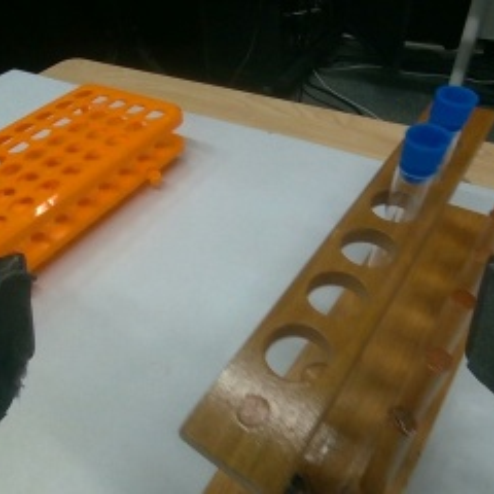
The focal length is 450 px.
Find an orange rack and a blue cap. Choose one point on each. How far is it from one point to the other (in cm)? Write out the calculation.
Orange rack: at (17, 194), depth ≈ 30.6 cm
Blue cap: at (455, 99), depth ≈ 18.5 cm
Offset across the image ≈ 23.4 cm
Depth offset = 30.6 − 18.5 = 12.1 cm
Distance = √(offset across the image² + depth offset²) = √(23.4² + 12.1²) = 26.3 cm
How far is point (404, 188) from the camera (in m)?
0.182
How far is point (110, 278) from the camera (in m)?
0.306
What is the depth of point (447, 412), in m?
0.216
